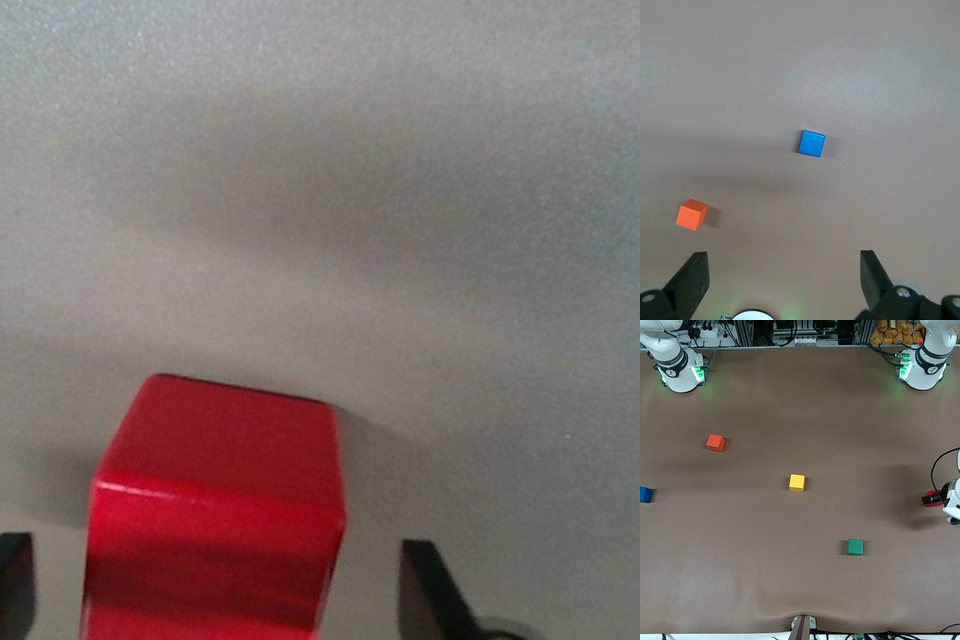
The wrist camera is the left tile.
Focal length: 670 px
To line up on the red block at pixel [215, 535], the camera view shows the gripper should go up.
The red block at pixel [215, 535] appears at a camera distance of 12.7 cm.
